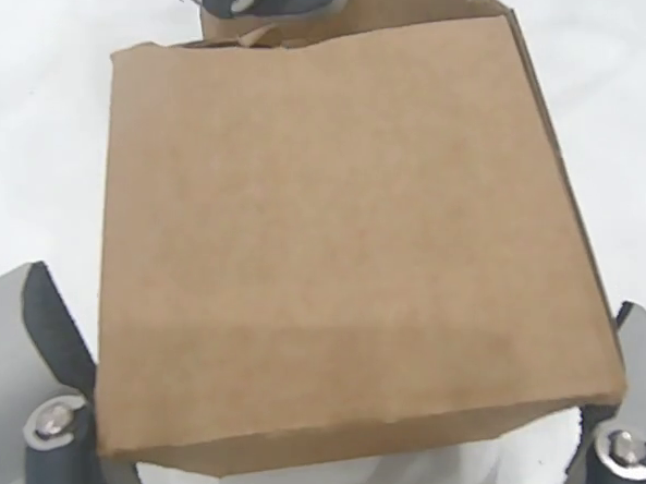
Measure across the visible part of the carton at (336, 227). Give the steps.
Physical size ≈ 8.1 cm
Endpoints: (101, 288), (564, 169)
Size in pixels = √((564 − 101)² + (288 − 169)²) = 478 px
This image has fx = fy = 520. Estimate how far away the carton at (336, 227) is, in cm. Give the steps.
Depth = focal length × physical size / size in pixels = 520 × 8.1 / 478 = 8.8 cm
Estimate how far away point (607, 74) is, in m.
0.202
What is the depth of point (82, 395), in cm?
8.4
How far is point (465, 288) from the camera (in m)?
0.080
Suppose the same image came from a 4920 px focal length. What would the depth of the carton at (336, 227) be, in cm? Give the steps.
Depth = focal length × physical size / size in pixels = 4920 × 8.1 / 478 = 83.4 cm
